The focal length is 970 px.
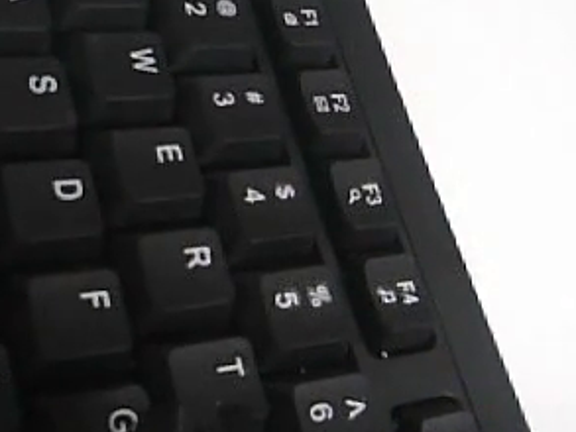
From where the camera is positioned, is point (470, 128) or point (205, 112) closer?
point (205, 112)

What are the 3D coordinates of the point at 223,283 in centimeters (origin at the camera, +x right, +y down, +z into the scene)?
(-1.0, 1.1, 15.3)

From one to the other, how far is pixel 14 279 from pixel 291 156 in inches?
2.25

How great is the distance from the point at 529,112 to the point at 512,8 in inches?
1.18

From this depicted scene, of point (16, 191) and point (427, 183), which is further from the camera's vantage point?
point (427, 183)

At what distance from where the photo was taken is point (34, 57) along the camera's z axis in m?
0.16

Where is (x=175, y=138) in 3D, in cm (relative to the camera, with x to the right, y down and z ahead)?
(-1.9, -1.3, 16.1)

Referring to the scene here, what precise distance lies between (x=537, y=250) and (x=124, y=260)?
0.11 m

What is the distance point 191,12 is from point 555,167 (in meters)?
0.10

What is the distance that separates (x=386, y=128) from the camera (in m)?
0.18

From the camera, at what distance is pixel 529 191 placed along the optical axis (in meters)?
0.23

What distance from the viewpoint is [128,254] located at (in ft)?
0.49

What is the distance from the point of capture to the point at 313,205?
0.17m

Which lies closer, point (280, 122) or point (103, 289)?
point (103, 289)

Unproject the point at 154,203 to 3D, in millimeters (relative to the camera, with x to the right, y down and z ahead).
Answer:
(-21, -2, 154)

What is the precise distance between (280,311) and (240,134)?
32 millimetres

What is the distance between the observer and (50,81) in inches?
6.10

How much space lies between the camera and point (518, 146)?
23.2cm

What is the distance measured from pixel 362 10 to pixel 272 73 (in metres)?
0.03

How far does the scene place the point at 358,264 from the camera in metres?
0.17

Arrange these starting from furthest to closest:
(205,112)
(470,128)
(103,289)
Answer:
(470,128) → (205,112) → (103,289)

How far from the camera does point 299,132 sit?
176 millimetres

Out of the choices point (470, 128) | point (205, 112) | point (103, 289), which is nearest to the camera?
point (103, 289)
